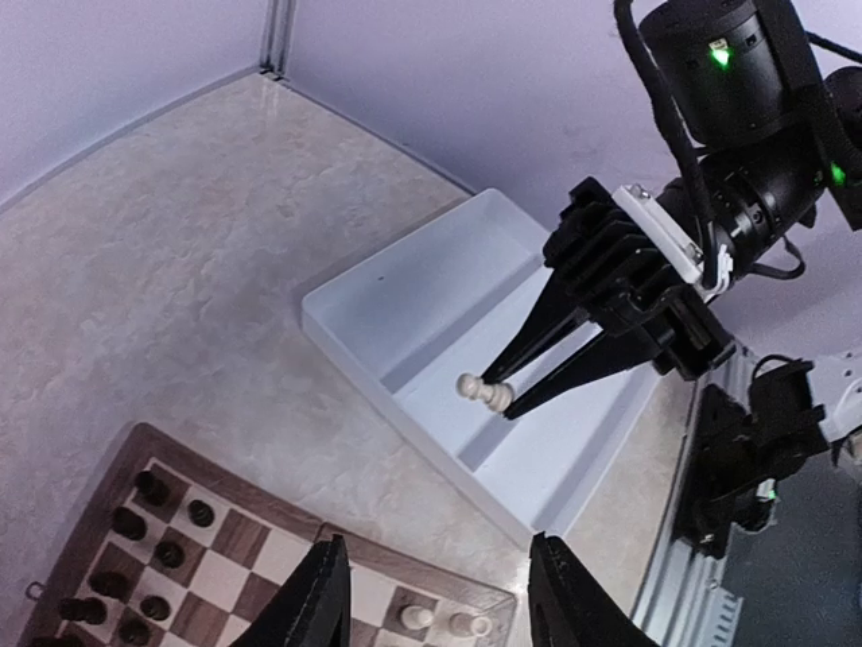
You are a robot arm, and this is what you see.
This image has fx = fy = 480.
TCP to the pawn near 127,525 along tool axis - 3.4 inches
fingertip-to-pawn near 127,525 lateral offset - left 7.1 inches
